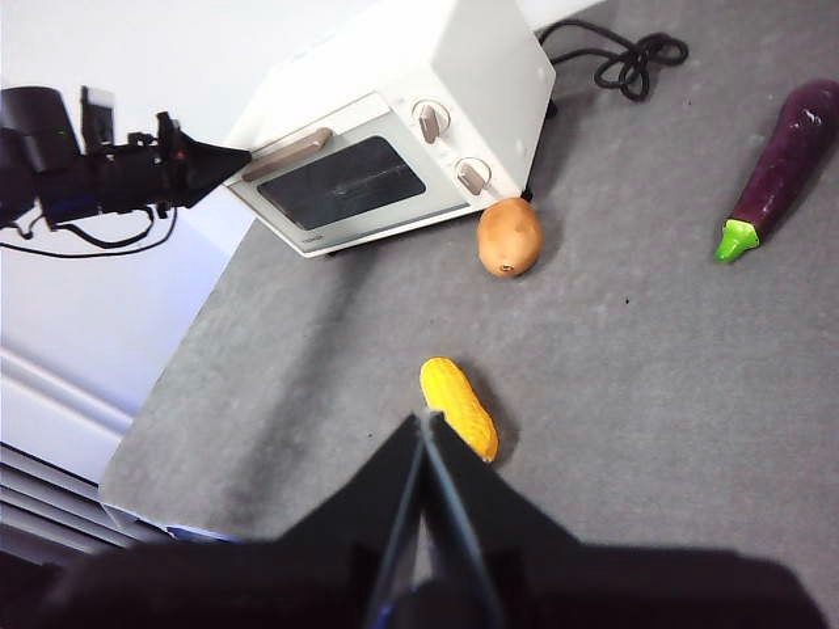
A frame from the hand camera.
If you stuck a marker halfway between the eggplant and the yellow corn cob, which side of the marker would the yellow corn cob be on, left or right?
left

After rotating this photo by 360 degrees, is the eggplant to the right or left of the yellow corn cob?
right

